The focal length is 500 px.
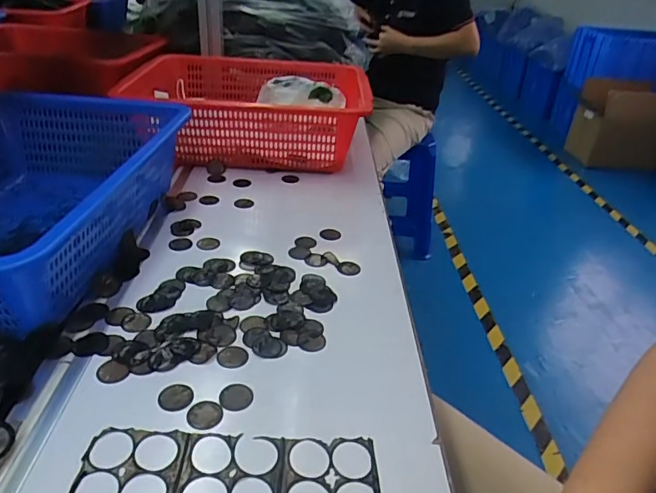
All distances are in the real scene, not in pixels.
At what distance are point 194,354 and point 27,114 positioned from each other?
0.452 metres

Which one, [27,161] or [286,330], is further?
[27,161]

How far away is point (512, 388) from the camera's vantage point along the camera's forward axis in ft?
4.565

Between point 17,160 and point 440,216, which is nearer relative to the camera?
point 17,160

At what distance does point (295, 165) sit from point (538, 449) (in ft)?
3.142

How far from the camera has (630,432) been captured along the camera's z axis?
1.069 feet

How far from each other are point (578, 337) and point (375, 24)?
3.841 ft

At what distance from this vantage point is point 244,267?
571mm

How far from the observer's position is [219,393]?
421mm

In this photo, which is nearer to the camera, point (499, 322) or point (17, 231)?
point (17, 231)

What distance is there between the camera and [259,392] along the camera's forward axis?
1.390 ft

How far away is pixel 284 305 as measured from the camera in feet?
1.719

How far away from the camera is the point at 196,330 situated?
0.481 meters

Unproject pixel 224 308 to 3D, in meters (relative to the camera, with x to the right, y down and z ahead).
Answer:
(-0.106, 0.063, 0.510)

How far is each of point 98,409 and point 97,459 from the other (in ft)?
0.144

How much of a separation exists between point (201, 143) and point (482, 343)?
44.85 inches

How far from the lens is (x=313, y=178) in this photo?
2.593ft

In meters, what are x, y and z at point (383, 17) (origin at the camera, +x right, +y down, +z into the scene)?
(0.175, -0.721, 1.583)

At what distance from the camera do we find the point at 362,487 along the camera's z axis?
1.176 feet

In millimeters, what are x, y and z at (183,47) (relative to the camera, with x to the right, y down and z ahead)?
(-284, -391, 984)

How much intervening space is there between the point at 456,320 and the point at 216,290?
126.2 cm

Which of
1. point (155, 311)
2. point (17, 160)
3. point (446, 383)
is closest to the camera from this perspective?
point (155, 311)

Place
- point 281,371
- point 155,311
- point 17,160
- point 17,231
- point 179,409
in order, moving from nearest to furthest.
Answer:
point 179,409, point 281,371, point 155,311, point 17,231, point 17,160
